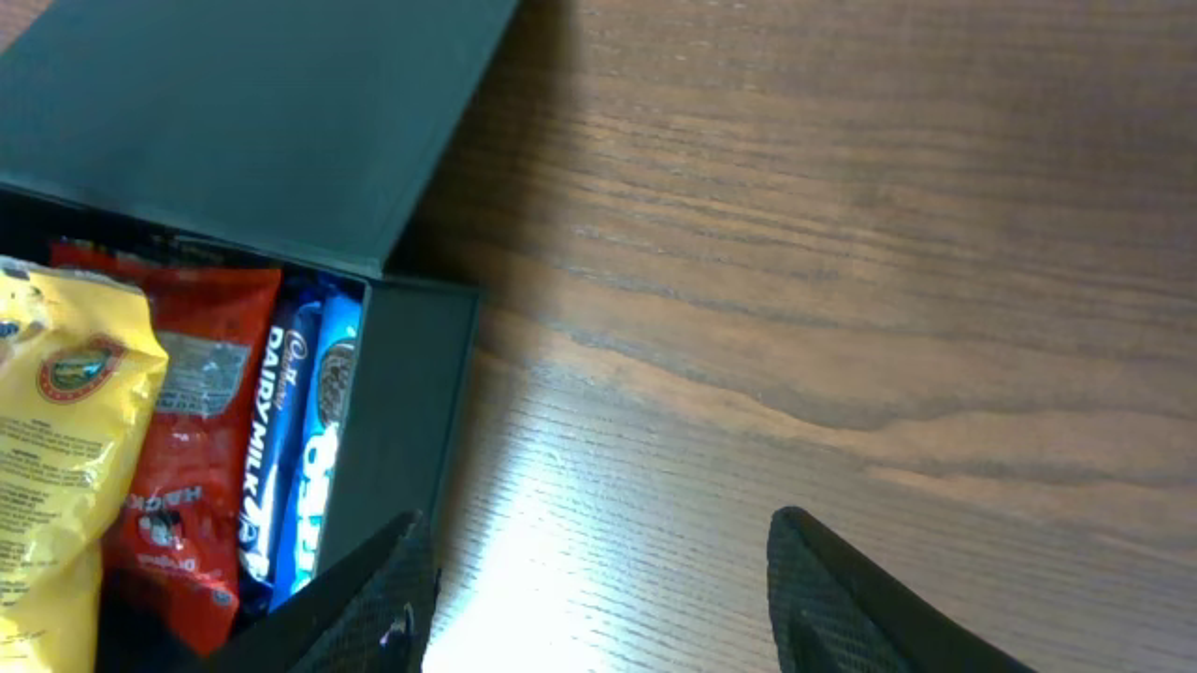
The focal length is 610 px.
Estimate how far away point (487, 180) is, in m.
0.261
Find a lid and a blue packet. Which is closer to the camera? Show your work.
Lid: pixel (234, 120), depth ≈ 21.7 cm
Blue packet: pixel (288, 357), depth ≈ 24.4 cm
Compare the depths: 21.7 < 24.4
Closer: lid
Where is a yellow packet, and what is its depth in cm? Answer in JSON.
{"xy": [81, 352], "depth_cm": 21.1}
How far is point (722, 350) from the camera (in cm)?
24.1
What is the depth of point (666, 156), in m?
0.244
